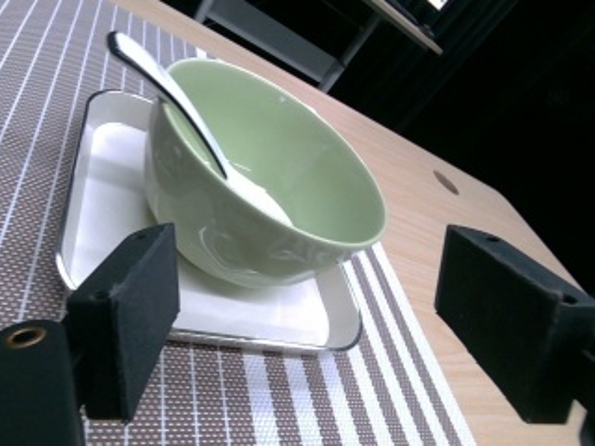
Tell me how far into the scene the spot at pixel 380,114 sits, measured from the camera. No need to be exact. About 267cm from the camera.
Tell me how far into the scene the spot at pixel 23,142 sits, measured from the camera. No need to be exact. About 19cm from the camera.
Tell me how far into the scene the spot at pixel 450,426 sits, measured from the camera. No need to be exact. About 23cm from the camera.
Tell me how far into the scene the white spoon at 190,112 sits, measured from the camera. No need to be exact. About 16cm from the camera.
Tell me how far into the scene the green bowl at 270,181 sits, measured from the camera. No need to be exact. About 25cm from the camera.
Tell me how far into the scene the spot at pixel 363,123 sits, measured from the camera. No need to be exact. About 56cm from the camera.
